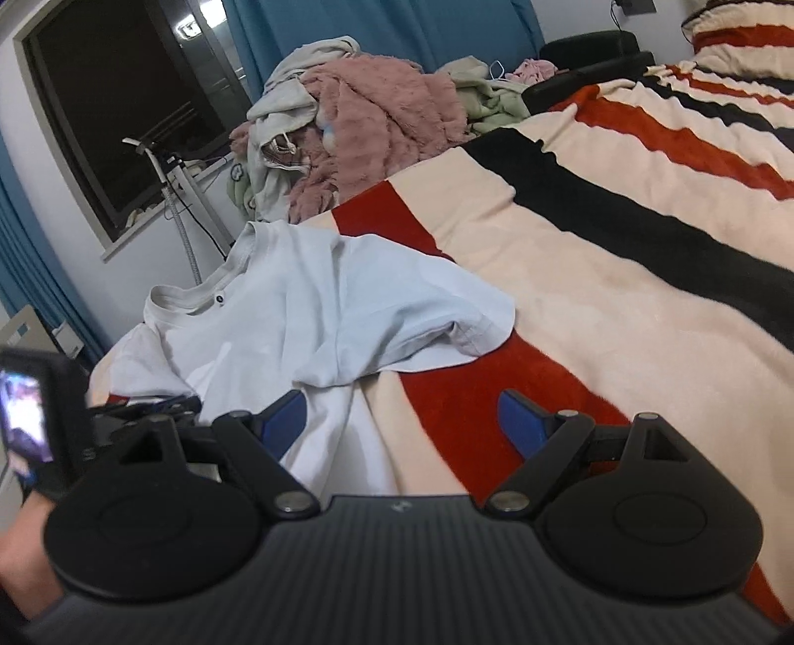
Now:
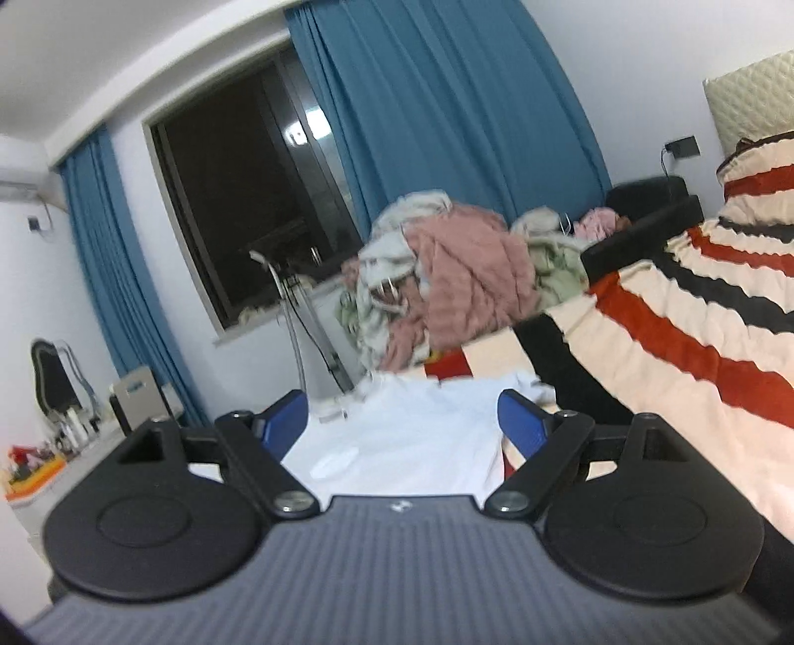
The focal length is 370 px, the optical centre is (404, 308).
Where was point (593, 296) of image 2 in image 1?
[570, 108]
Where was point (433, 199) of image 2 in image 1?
[337, 42]
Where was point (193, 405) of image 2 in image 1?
[93, 338]
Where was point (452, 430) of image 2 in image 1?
[390, 288]
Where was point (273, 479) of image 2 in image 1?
on the gripper
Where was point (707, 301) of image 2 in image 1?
[730, 123]
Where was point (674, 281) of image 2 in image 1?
[674, 99]
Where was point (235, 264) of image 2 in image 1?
[119, 168]
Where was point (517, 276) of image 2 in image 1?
[445, 118]
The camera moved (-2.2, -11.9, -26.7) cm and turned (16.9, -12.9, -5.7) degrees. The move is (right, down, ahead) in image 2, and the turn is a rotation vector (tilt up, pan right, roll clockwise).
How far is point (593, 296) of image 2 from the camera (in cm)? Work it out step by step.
Match in image 1: (570, 108)
Lens distortion: too large to triangulate
Estimated depth ≈ 73.7 cm
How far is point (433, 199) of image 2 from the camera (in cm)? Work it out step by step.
Match in image 1: (337, 42)
Lens distortion: too large to triangulate
Estimated depth ≈ 150.9 cm
